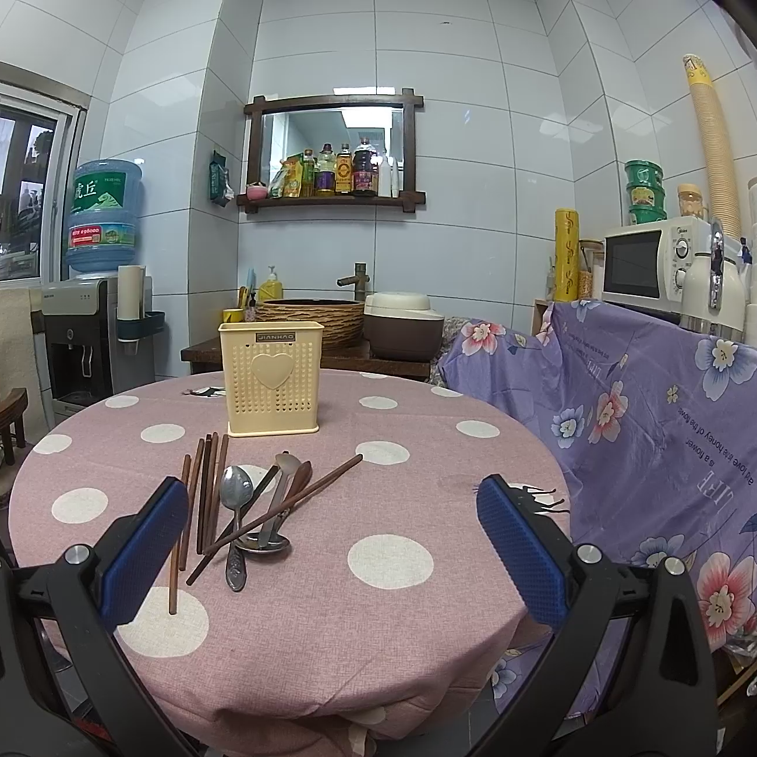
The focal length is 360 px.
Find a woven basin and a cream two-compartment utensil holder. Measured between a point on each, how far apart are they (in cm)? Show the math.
Woven basin: pixel (343, 316), depth ≈ 109.1 cm
Cream two-compartment utensil holder: pixel (268, 361), depth ≈ 47.9 cm
Difference in the image plane ≈ 20.3 cm
Depth difference = 109.1 - 47.9 = 61.2 cm
Distance = √(difference in the image plane² + depth difference²) = √(20.3² + 61.2²) = 64.5 cm
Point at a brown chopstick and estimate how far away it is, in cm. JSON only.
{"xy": [326, 479], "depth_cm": 38.2}
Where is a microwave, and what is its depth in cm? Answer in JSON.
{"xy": [630, 279], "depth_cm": 74.5}
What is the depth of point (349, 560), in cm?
27.0
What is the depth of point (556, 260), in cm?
109.9
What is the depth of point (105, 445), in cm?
43.5
